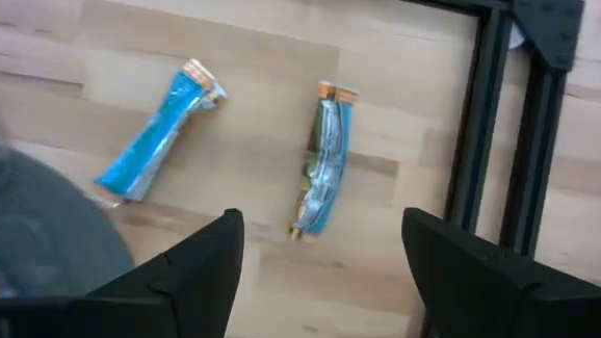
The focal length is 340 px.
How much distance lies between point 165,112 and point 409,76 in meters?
0.206

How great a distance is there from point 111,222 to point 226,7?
20.7 cm

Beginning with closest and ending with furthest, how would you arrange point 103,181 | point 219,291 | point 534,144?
point 219,291 < point 103,181 < point 534,144

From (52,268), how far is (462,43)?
40.0 cm

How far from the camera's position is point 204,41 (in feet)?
0.949

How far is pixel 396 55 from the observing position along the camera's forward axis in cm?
29.5

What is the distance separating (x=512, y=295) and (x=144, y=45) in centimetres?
31.2

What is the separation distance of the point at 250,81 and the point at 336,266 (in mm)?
176

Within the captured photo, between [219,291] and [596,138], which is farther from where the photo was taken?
[596,138]

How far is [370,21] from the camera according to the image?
294 mm

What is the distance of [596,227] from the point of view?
0.299m

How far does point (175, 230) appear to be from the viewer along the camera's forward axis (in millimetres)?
290

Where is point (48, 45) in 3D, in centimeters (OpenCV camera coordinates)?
(-21.4, -10.5, 28.4)

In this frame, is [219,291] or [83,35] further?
[83,35]

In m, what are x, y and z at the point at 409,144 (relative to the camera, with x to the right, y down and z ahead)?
(0.095, -0.022, 0.296)

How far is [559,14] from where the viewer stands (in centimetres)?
28.0

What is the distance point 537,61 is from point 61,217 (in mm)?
426

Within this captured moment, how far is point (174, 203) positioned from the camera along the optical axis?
0.950 ft

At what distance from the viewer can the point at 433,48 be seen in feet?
0.971

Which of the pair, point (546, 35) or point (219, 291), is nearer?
point (219, 291)

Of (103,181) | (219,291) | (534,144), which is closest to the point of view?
(219,291)

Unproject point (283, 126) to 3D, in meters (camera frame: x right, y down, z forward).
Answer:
(-0.015, -0.037, 0.293)

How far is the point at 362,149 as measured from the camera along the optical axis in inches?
11.61
